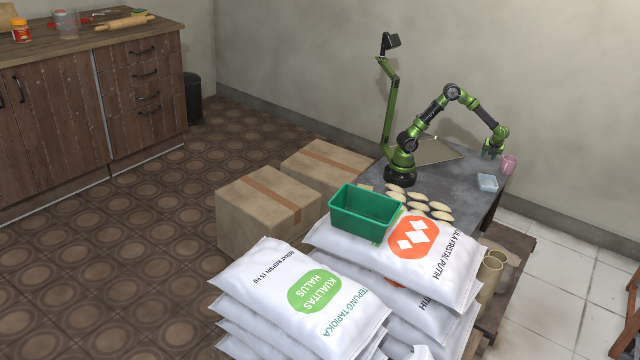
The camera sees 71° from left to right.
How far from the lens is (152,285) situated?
86.65 inches

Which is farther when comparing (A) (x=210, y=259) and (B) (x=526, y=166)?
(B) (x=526, y=166)

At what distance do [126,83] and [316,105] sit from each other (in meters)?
1.442

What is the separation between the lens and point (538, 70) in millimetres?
2553

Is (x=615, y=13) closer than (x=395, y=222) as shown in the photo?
No

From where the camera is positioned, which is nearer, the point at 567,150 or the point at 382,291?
the point at 382,291

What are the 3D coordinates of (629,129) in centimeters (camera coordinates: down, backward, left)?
(-27.3, -241.8, -167.1)

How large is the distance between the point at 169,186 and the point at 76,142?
59.6 centimetres

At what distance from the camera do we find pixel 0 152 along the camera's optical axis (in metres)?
2.245

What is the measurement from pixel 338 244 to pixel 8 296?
1.578 meters

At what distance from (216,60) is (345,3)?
4.810ft

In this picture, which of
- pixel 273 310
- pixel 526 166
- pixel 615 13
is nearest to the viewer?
pixel 273 310

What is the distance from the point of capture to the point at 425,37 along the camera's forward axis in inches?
112.08

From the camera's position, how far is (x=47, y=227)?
248.3 cm

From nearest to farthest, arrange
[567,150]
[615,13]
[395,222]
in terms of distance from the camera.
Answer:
[395,222], [615,13], [567,150]

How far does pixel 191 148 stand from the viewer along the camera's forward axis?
332.5cm

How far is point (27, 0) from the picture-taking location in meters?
2.611

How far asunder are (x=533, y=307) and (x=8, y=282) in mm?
2592

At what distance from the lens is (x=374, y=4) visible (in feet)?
9.678

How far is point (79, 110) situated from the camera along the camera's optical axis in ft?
8.231

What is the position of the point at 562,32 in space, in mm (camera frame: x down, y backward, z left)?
(-793, -2409, -1305)

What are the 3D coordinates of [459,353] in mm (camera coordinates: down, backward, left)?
(669, -1727, -538)

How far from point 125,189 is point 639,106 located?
2.982 meters
